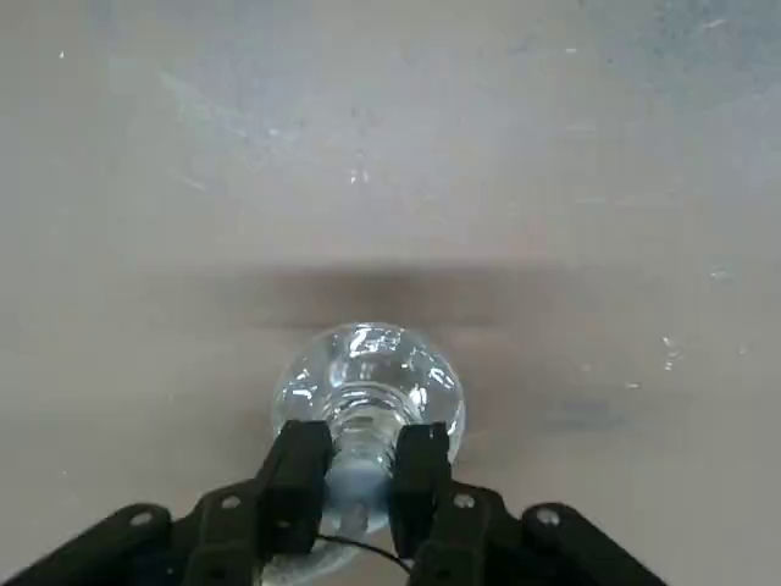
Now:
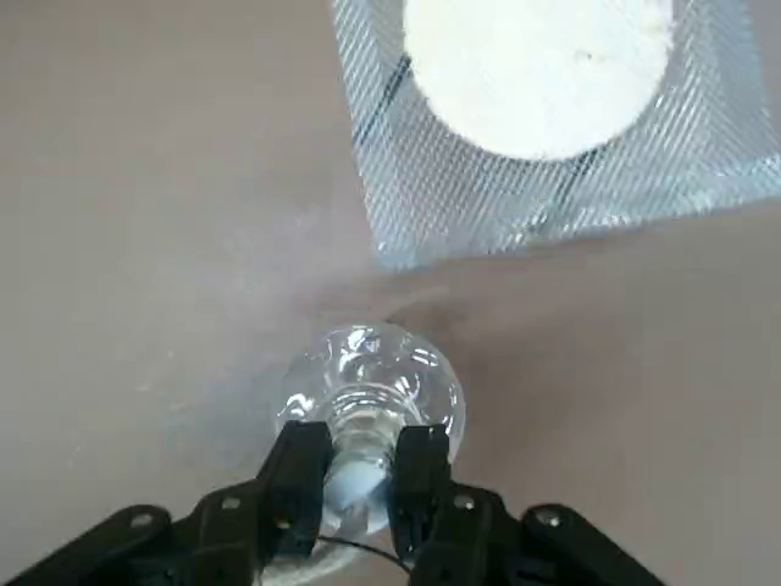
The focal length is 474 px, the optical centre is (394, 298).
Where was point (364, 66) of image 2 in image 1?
out of view
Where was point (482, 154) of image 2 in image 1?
out of view
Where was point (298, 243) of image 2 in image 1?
out of view
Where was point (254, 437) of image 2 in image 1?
[695, 56]
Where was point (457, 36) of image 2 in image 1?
out of view
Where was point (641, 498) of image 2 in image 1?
out of view
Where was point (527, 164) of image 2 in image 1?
out of view
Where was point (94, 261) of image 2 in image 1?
out of view
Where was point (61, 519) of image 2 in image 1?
[416, 58]
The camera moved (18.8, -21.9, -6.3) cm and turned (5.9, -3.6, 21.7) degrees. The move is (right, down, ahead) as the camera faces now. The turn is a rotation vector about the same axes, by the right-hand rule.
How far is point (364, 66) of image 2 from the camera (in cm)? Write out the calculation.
Match in image 1: out of view, so can't triangulate
Depth ≈ 14.7 cm
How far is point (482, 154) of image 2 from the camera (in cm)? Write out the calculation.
Match in image 1: out of view, so can't triangulate
Depth ≈ 14.8 cm
